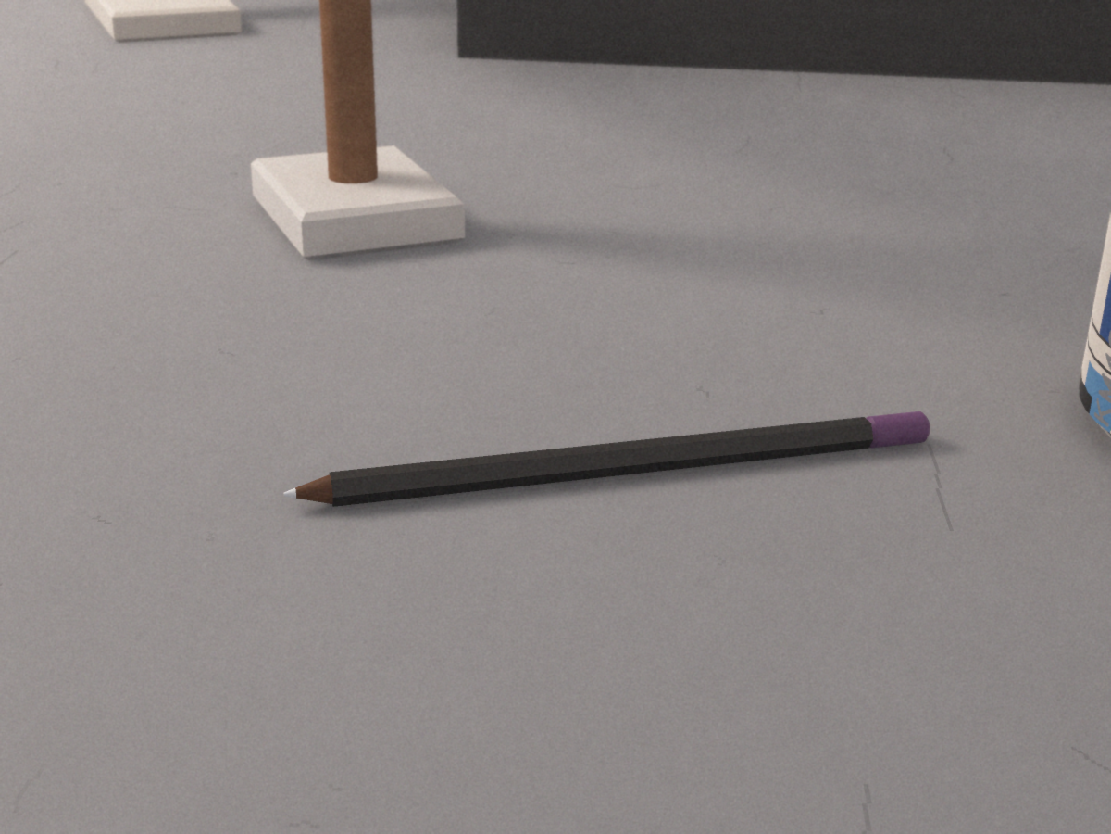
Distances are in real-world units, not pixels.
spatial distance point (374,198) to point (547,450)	6.5in
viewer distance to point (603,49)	27.7in
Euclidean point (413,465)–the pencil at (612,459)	1.7in
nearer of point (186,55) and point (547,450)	point (547,450)
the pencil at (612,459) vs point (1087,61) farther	point (1087,61)
